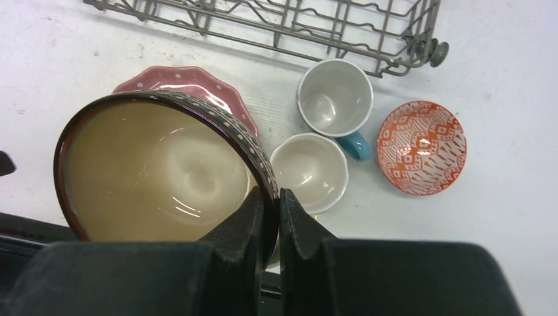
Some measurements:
The distance from the camera to point (129, 175) is 160mm.
The depth at point (463, 162) is 354mm.
In this image, the depth of point (116, 60) is roughly 388mm.
Of point (100, 126) and point (15, 77), the camera is farther from point (15, 77).
The distance from the camera to point (153, 192) is 169mm.
The Euclidean distance from point (463, 162) to point (100, 126) measures 387mm.
In this image, the depth of point (372, 184) is roughly 406mm.
